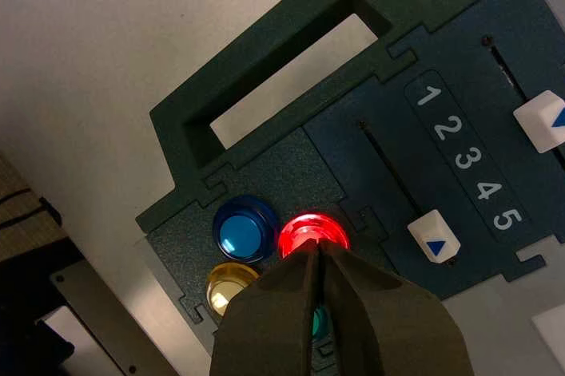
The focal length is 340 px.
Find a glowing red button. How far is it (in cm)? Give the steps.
Pixel: (308, 231)
Opposite edges: (278, 238), (343, 228)
Span in the image = √((343 − 278)² + (238 − 228)²) = 66 px
Physical span ≈ 2.9 cm
Distance from the camera = focal length × physical span / span in the image = 340 × 2.9 / 66 = 14.9 cm
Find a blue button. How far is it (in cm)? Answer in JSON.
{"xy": [241, 233], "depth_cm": 15.3}
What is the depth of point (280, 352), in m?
0.069
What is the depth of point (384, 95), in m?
0.137
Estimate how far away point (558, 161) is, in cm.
12.9
